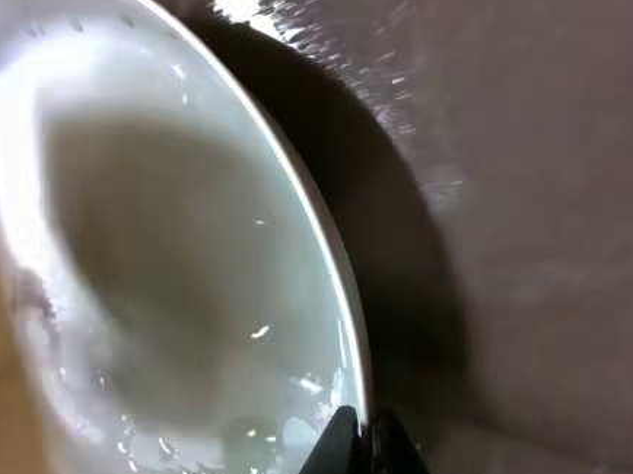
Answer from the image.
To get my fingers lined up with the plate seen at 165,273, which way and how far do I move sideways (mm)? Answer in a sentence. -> Lining my fingers up with the plate seen at 165,273 takes a sideways move of 55mm to the left.
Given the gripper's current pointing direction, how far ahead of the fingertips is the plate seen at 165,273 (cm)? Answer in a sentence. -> Counting only the direction the gripper points, the plate seen at 165,273 is ahead of the jaw tips by 4.3cm.
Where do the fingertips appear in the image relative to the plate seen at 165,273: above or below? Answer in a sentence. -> The fingertips appear below the plate seen at 165,273 in the image.
